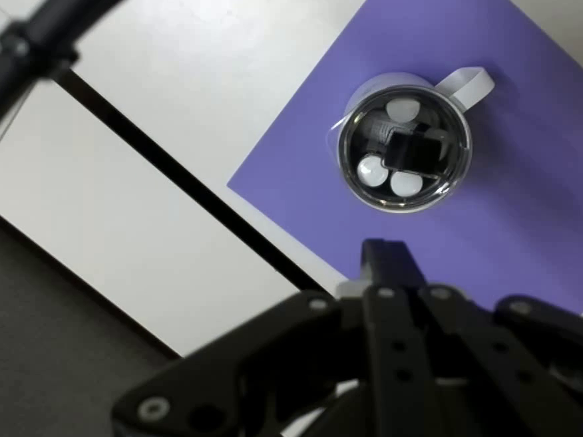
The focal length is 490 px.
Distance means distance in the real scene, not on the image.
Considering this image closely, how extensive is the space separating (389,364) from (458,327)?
0.02 m

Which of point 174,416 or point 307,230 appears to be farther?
point 307,230

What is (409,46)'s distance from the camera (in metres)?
0.38

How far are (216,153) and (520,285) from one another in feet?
0.99

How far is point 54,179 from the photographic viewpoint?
472 mm

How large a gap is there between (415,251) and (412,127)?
159mm

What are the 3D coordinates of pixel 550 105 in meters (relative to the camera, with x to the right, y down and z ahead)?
(0.204, -0.089, 0.382)

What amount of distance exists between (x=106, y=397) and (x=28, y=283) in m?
0.14

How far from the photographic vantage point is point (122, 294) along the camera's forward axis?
51.2 cm

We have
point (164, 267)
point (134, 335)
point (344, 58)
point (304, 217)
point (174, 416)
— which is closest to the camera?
point (174, 416)

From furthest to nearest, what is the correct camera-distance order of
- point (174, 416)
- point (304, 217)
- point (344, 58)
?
1. point (304, 217)
2. point (344, 58)
3. point (174, 416)

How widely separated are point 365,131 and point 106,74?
241 mm

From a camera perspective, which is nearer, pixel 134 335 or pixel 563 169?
pixel 563 169

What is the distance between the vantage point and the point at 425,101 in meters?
0.30

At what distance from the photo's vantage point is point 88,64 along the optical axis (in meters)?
0.42

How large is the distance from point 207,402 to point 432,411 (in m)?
0.04

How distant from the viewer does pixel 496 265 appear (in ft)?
1.45

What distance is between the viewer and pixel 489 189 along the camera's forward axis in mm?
414

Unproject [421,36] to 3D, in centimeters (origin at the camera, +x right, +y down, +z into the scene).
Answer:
(10.0, -14.1, 37.6)

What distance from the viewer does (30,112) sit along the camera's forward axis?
44.9 cm

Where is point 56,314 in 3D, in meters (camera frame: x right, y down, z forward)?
(-0.236, 0.096, 0.493)

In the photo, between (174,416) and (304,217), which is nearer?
(174,416)

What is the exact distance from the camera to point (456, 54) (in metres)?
0.38
